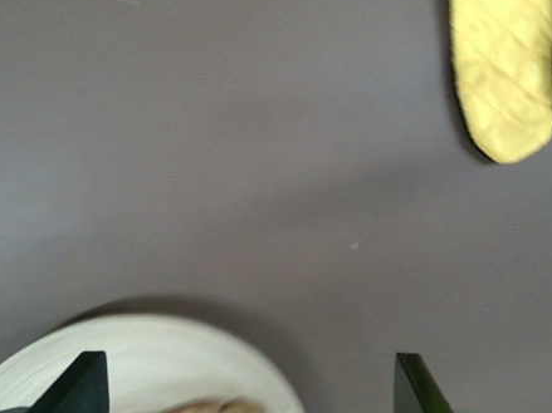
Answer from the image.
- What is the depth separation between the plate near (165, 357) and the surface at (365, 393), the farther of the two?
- approx. 7.0 cm
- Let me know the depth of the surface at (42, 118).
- approx. 38.5 cm
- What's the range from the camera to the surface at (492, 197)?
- approx. 46.4 cm
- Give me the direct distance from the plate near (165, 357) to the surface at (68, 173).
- approx. 16.7 cm
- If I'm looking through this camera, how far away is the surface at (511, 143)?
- approx. 44.0 cm
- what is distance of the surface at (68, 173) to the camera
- approx. 39.3 cm
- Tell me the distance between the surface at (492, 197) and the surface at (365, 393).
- approx. 22.2 cm
